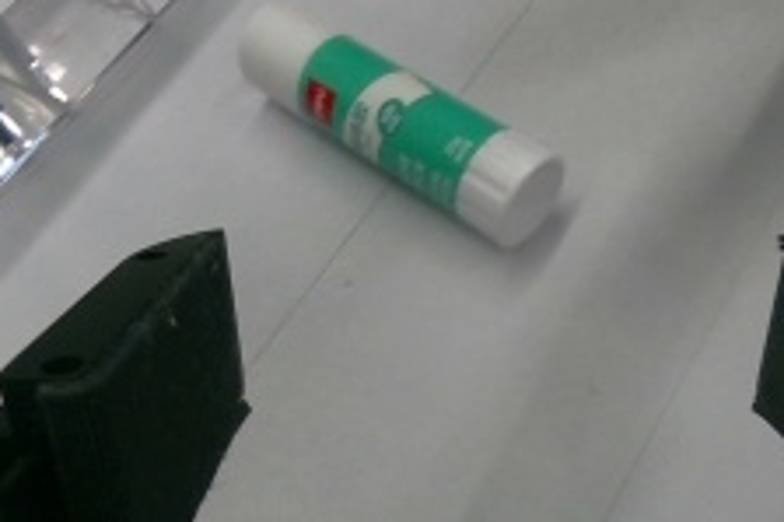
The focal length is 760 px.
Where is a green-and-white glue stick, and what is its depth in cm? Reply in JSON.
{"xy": [474, 169], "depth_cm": 17.7}
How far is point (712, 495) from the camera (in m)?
0.16
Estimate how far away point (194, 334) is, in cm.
9.4
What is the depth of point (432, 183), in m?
0.19
